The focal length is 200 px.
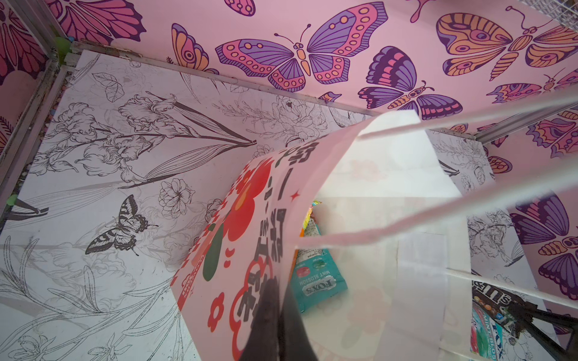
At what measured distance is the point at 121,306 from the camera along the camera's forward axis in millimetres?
279

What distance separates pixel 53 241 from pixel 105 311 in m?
0.116

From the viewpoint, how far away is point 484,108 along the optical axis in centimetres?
57.2

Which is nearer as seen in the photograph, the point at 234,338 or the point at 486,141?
the point at 234,338

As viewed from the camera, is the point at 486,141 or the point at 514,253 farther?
the point at 486,141

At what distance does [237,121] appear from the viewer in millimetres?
430

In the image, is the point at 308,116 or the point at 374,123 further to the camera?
the point at 308,116

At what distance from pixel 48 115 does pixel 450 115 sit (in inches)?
37.96

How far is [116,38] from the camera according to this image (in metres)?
0.402

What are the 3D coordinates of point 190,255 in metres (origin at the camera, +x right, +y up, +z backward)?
(-0.123, -0.105, -0.288)

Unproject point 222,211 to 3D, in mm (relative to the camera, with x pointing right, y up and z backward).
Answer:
(-69, -41, -256)

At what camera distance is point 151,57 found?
0.437m

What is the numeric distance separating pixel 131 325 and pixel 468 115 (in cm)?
90.0

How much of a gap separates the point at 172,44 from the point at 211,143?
0.212 meters

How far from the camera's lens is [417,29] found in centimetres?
39.5

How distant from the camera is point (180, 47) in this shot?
0.419 meters

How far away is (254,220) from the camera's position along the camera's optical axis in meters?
0.156

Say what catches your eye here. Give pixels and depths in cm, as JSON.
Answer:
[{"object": "teal mint bag", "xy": [318, 281], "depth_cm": 25.7}]
